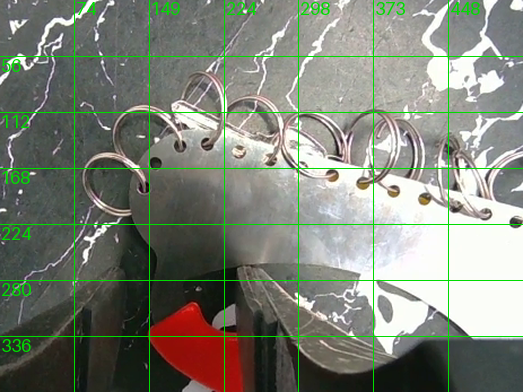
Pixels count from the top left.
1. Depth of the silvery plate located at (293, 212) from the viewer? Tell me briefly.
148 mm from the camera.
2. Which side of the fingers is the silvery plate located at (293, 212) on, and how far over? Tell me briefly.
Best guess: 38 mm right.
